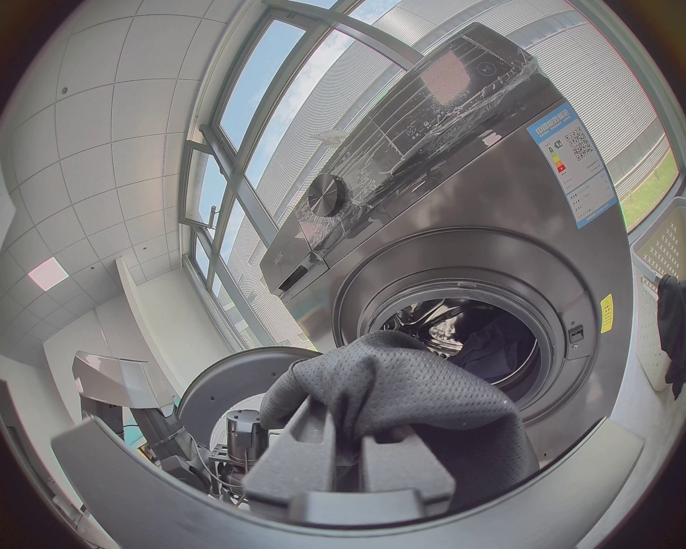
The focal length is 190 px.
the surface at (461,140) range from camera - 0.134 m
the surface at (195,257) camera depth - 3.266 m
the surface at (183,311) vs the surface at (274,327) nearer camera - the surface at (274,327)
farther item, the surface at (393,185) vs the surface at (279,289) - the surface at (279,289)
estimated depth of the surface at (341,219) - 0.241 m
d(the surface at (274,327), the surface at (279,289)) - 2.152 m
